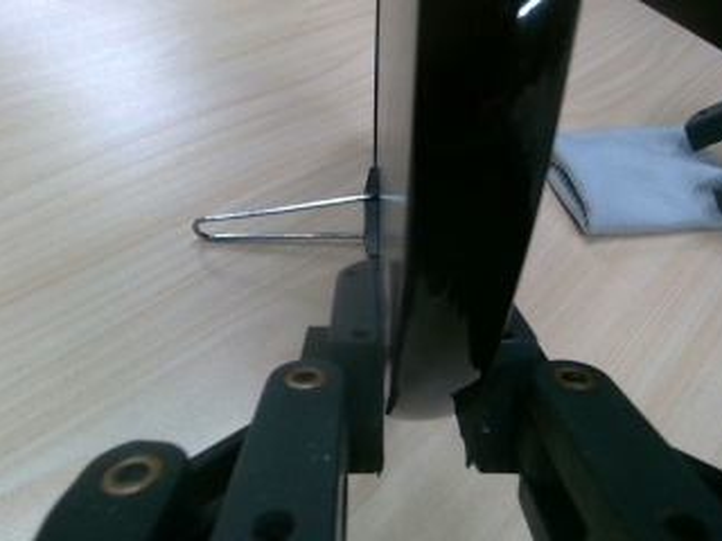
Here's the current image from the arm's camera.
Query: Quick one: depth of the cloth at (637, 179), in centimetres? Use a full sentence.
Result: The camera sees the cloth at (637, 179) at a depth of 25.1 cm.
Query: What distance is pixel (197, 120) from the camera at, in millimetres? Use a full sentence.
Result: From where the picture was taken, pixel (197, 120) is about 239 mm away.
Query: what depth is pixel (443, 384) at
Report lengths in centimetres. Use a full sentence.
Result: The range from the camera to pixel (443, 384) is 7.2 cm.
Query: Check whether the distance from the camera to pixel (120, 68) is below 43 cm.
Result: yes
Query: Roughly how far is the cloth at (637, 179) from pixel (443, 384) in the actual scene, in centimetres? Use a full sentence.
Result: Taking depth into account, the cloth at (637, 179) and pixel (443, 384) are 23.2 cm apart.
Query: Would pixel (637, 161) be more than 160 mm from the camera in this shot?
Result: yes
